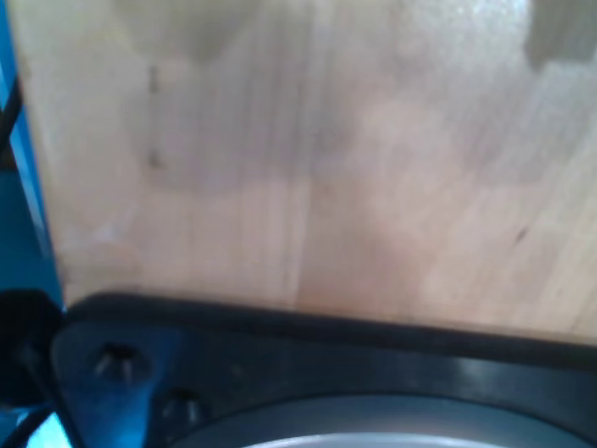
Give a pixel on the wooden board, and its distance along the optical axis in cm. (336,132), 10.8 cm
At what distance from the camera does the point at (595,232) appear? about 11.8 cm
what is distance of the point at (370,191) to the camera about 11.5 cm
